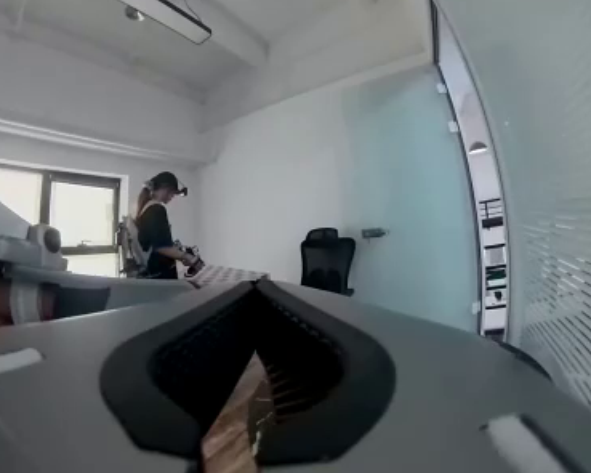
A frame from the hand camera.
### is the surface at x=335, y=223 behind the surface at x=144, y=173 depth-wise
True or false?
False

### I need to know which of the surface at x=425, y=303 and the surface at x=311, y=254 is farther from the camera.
The farther one is the surface at x=311, y=254.

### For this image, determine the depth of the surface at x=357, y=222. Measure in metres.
The depth is 2.16 m.

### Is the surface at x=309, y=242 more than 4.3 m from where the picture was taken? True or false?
False

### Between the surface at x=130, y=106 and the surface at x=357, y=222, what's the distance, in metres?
I'd say 2.93 m.

